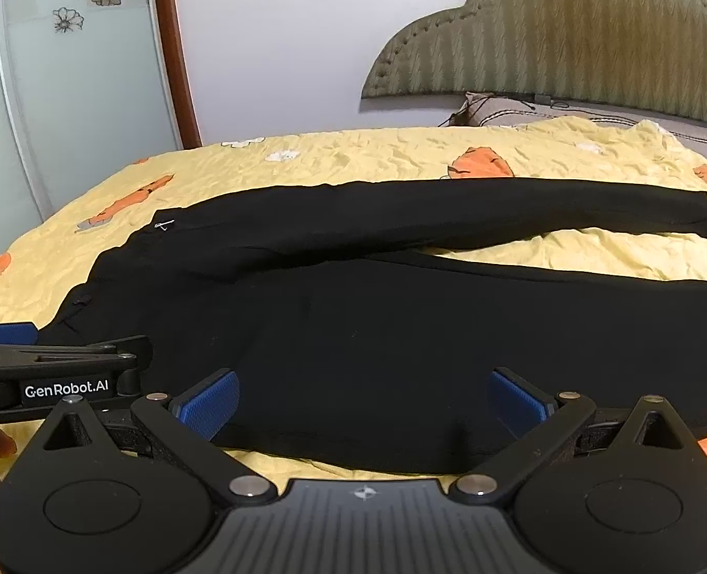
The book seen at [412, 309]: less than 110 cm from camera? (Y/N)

can't see any book

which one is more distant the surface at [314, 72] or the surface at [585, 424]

the surface at [314, 72]

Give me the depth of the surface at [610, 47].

99.6 cm

